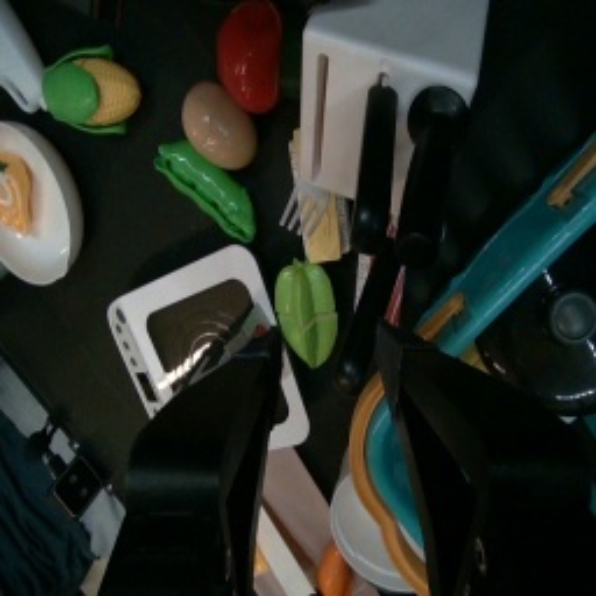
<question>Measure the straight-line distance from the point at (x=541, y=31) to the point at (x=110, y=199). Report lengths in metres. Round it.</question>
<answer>About 0.35 m.</answer>
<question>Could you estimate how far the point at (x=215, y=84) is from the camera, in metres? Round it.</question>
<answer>About 0.26 m.</answer>
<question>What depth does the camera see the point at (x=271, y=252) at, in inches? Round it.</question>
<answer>About 12 in.</answer>
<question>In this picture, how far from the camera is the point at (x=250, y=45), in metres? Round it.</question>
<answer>About 0.23 m.</answer>
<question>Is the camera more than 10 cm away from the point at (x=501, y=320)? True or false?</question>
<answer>True.</answer>
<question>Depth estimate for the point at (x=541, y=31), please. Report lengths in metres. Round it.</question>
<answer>About 0.23 m.</answer>
